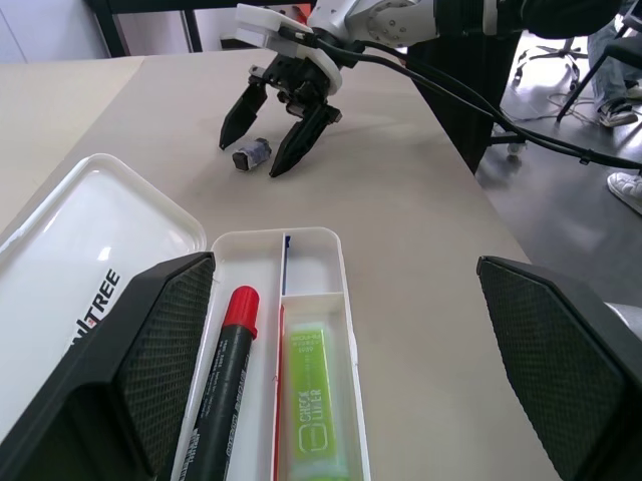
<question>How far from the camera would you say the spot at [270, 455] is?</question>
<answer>17.7 centimeters.</answer>
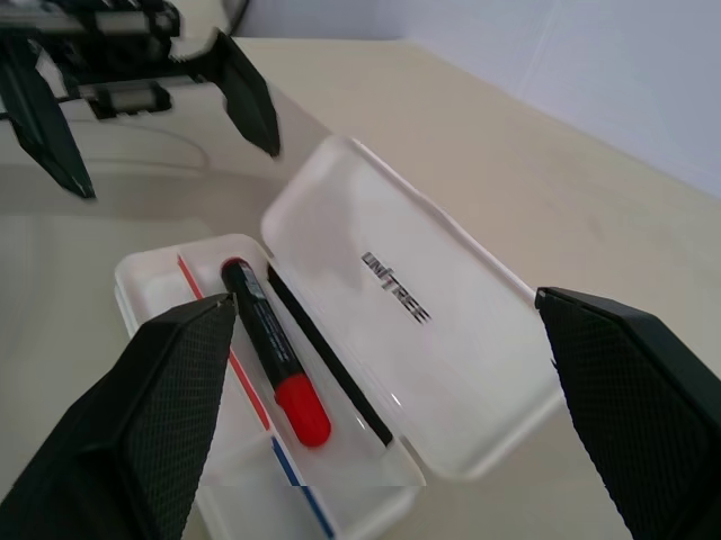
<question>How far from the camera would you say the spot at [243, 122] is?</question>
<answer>21.9 centimeters.</answer>
